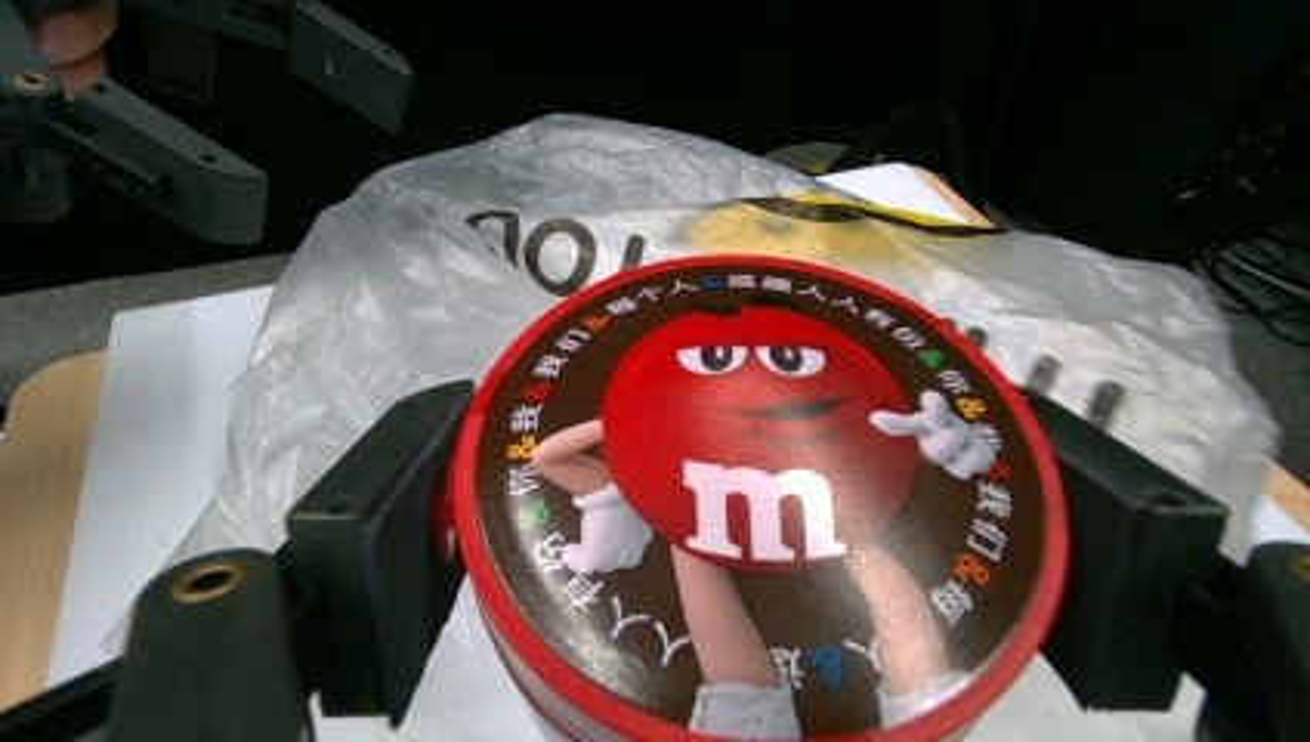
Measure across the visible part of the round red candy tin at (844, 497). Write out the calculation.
True size ≈ 5.4 cm
Opposite edges: (458, 497), (1061, 497)
Size in the image = 1061 - 458 = 603 px
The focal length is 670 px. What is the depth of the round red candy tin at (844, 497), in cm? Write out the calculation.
Distance = focal length · true size / size in the image = 670 · 5.4 / 603 = 6.0 cm
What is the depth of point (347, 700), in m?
0.067
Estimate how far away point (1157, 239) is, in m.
1.392
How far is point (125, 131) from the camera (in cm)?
15.3
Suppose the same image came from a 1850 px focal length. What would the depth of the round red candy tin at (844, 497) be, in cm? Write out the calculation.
Distance = focal length · true size / size in the image = 1850 · 5.4 / 603 = 16.6 cm
